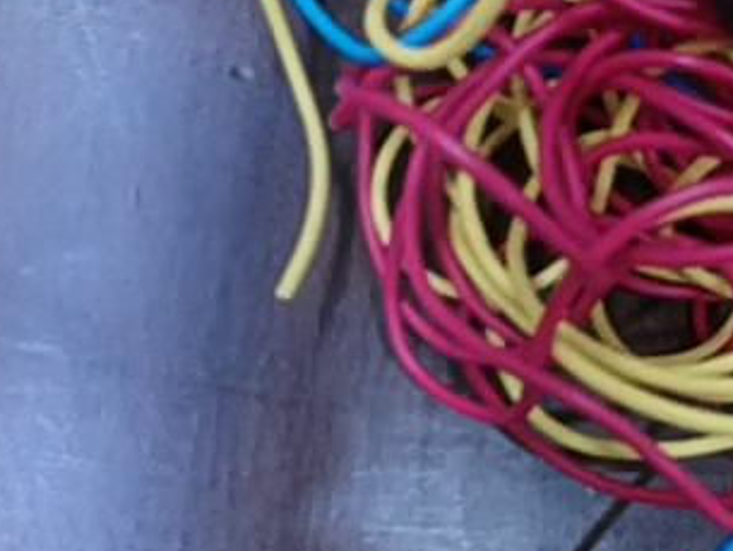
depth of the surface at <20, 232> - 102 mm
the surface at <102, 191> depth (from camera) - 103 mm
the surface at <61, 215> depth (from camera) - 102 mm
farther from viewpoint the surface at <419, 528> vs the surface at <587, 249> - The surface at <419, 528>
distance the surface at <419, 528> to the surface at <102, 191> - 59 mm
